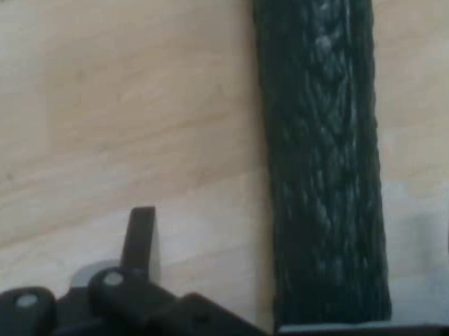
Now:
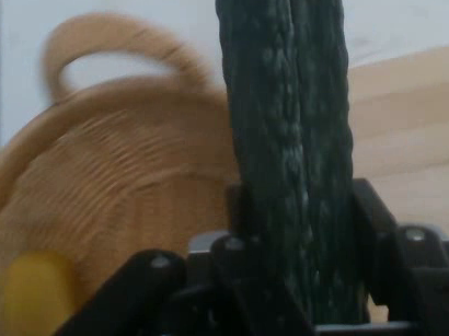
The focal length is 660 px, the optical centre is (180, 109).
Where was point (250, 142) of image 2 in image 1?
moved
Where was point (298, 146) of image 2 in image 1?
moved
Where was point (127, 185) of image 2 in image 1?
out of view
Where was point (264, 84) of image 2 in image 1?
moved
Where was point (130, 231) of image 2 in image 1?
out of view
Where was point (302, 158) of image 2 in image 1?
moved
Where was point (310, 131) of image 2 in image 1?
moved
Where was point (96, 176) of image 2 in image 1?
out of view
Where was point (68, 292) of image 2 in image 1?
out of view
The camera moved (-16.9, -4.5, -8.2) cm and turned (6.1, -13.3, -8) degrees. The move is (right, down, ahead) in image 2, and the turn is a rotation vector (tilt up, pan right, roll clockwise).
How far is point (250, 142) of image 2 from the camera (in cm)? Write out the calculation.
Same point in image 1: it moved, so can't triangulate
Depth ≈ 16.7 cm
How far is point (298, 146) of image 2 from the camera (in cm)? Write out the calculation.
Same point in image 1: it moved, so can't triangulate
Depth ≈ 16.4 cm
